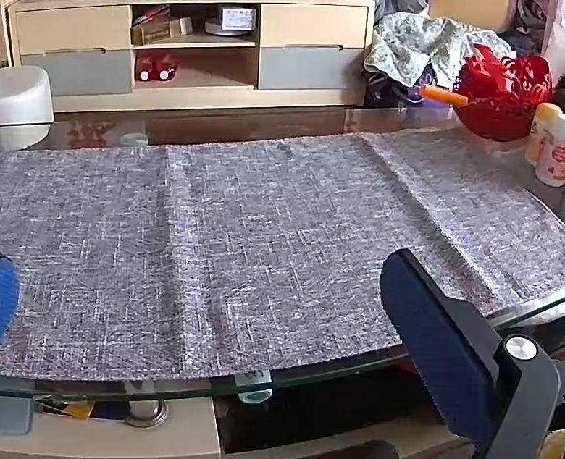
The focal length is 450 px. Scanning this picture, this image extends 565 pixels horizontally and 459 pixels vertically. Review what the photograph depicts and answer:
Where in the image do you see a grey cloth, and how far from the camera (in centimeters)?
(173,237), 46.6 centimeters

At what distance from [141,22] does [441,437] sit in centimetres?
165.7

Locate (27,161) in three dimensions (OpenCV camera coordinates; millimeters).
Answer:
(-359, -86, 553)

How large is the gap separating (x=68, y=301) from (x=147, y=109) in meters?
1.468

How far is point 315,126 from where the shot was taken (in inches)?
29.01

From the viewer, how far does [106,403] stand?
0.451 metres

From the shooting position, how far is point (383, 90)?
1751 mm

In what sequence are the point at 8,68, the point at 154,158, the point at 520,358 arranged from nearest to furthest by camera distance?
the point at 520,358 < the point at 154,158 < the point at 8,68

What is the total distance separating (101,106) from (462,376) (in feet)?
5.878

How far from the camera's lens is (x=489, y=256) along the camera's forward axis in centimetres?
47.8

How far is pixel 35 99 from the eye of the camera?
1.212m

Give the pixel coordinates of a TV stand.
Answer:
(195, 48)

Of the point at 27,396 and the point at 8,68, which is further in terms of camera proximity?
the point at 8,68

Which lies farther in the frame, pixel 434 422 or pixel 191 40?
pixel 191 40

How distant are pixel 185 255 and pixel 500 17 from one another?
78.90 inches

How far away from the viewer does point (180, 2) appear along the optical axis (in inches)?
62.62

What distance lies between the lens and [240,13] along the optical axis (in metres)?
1.572

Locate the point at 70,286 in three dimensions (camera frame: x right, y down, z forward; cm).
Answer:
(-19.5, 6.1, 38.7)

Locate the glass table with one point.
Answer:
[130,381]

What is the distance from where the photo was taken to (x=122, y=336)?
351 mm
